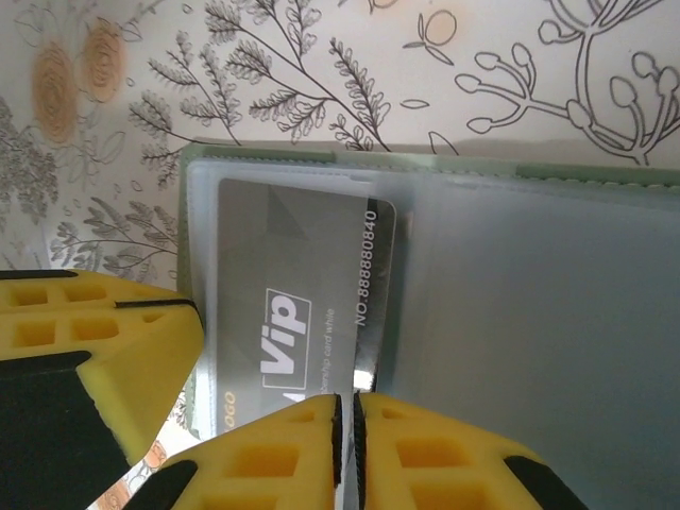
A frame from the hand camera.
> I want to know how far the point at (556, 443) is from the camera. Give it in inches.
3.2 in
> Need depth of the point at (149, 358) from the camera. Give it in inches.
4.1 in
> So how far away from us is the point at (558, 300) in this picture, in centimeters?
7.8 cm
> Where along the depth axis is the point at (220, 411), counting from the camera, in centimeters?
13.0 cm
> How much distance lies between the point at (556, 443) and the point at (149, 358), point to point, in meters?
0.095 m
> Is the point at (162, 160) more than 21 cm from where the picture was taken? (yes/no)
no
